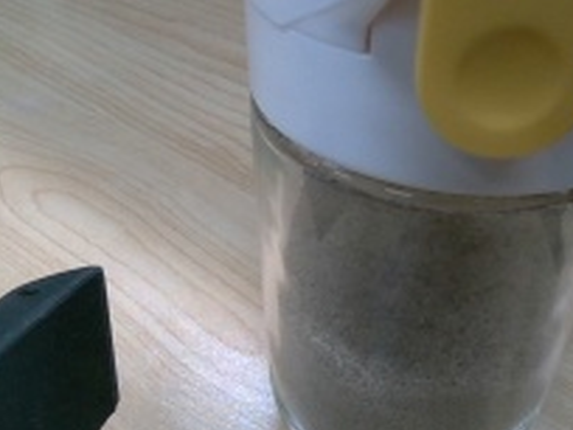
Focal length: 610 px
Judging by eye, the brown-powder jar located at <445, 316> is 88 mm from the camera.
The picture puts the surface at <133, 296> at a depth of 175 mm.
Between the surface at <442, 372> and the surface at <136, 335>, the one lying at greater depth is the surface at <136, 335>.
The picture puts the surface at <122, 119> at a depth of 253 mm.
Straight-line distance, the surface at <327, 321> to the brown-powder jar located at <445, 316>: 20 mm.
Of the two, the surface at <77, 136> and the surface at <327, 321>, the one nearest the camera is the surface at <327, 321>.
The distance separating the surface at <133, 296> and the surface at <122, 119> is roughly 101 mm.
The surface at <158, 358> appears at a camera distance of 158 mm.
